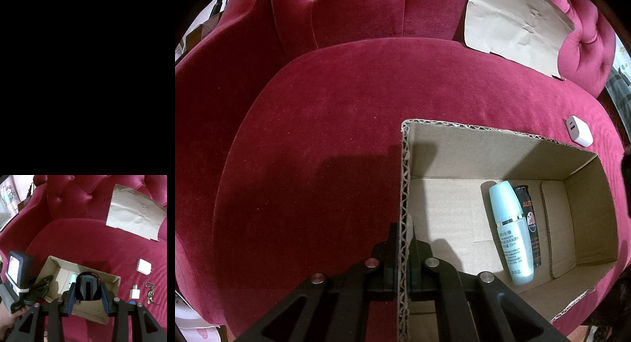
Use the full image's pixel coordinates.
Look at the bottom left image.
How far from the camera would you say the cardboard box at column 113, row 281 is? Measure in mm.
204 mm
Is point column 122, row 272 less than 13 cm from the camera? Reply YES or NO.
NO
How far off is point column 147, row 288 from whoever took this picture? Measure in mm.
194 mm
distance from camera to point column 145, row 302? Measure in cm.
17.3 cm
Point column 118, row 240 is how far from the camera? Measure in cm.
30.5 cm
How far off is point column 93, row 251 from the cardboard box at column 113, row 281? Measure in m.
0.138 m
